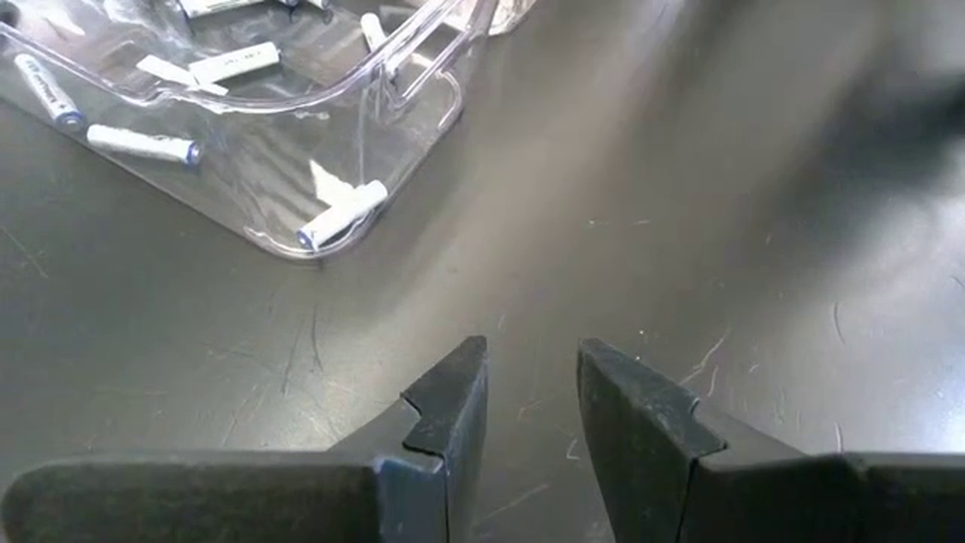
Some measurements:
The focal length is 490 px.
Question: How far is the white battery at (118, 141) from where the fingertips are?
Answer: 22.0 cm

Question: Is the white-and-blue battery at (58, 104) leftwards compared to the claw? Return a boolean.
Answer: true

Question: What vertical correction in the tool frame aligns the tool tip with the white-and-blue battery at (58, 104)?
Answer: 5.4 cm up

Question: Can you tell how far the white-and-blue battery at (58, 104) is from the camera?
Answer: 21.7 cm

